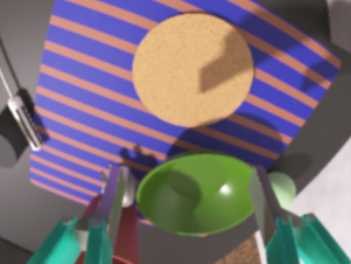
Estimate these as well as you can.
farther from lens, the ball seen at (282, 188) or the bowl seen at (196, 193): the bowl
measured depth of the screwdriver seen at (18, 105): 19cm
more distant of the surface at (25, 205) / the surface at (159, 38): the surface at (25, 205)
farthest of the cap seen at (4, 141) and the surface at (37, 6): the cap seen at (4, 141)
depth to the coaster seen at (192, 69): 18cm
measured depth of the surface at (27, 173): 25cm
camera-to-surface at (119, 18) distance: 16cm
